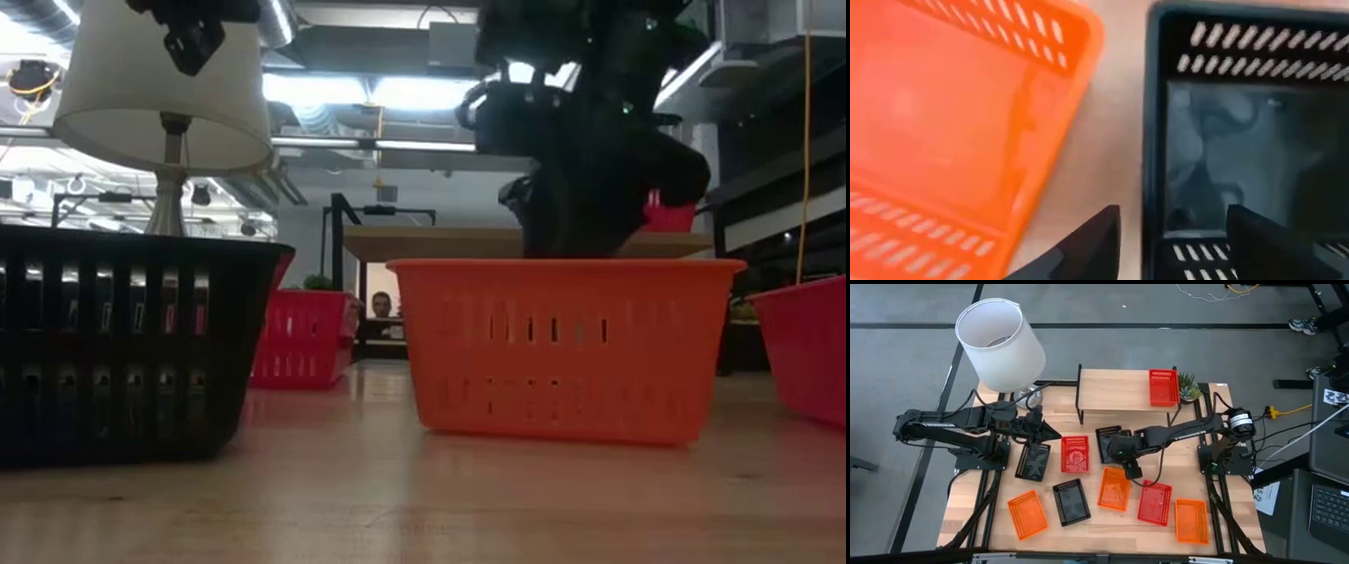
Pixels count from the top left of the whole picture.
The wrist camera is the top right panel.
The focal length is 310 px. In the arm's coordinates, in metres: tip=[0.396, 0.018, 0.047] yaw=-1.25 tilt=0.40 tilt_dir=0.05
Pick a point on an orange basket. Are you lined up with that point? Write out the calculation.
Orange basket: at (942, 145)
Going straight down, the gripper lands at: (1152, 213)
Gap right in the image ≈ -0.103 m
Gap up in the image ≈ 0.034 m
Image right, in the arm's axes = (cos(yaw), sin(yaw)) = (cos(-1.25), sin(-1.25)) = (0.315, -0.949)
Image up, in the arm's axes = (-sin(yaw), cos(yaw)) = (0.949, 0.315)
Move = gap right × image right + gap up × image up = -0.103 × (0.315, -0.949) + 0.034 × (0.949, 0.315) = (0.000, 0.108) m
New position = tip + move = (0.396, 0.018) + (0.000, 0.108) = (0.396, 0.126) m
Length of the move = √(0.000² + 0.108²) = 0.108 m
Lined up (within 0.02 m)? 0.108 ≥ 0.02, so no
